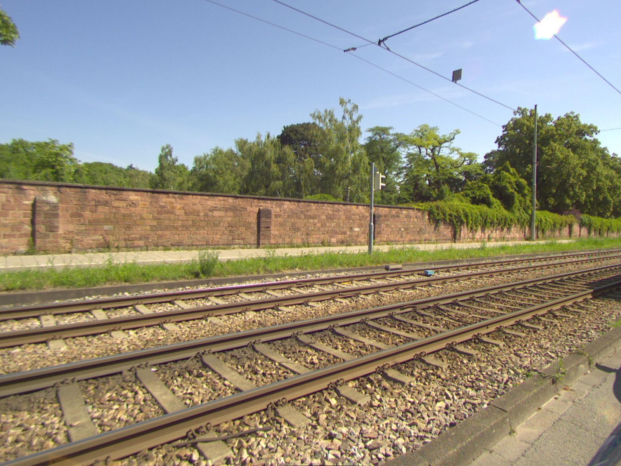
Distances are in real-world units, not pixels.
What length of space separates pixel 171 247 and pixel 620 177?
2833 inches

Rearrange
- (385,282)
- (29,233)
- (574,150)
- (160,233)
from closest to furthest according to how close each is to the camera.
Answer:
(385,282), (29,233), (160,233), (574,150)

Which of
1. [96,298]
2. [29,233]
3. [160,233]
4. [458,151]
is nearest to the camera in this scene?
[96,298]

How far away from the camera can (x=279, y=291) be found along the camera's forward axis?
832cm

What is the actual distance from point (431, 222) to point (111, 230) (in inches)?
691

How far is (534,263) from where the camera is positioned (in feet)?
51.2

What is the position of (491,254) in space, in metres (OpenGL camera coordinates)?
(7.84, -0.91, -16.34)

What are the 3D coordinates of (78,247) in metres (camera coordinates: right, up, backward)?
(-7.10, -0.44, -12.17)

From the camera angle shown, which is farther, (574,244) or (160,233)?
(574,244)

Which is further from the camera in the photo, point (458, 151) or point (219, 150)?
point (219, 150)

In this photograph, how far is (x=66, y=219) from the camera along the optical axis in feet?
39.2

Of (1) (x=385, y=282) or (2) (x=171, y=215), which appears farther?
(2) (x=171, y=215)

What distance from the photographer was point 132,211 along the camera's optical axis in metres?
13.1

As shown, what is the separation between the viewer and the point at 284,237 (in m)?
16.8

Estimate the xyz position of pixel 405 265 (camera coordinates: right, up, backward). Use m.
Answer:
(3.13, -1.02, -12.58)

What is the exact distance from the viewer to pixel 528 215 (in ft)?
106

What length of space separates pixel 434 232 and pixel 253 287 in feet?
58.0

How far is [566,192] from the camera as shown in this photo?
44.6 meters

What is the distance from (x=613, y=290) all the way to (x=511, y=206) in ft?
78.0

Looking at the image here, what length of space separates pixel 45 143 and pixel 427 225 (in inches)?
2547

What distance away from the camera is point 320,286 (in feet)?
29.3

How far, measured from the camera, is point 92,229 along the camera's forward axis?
12.4 metres

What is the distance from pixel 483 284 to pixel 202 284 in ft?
22.5
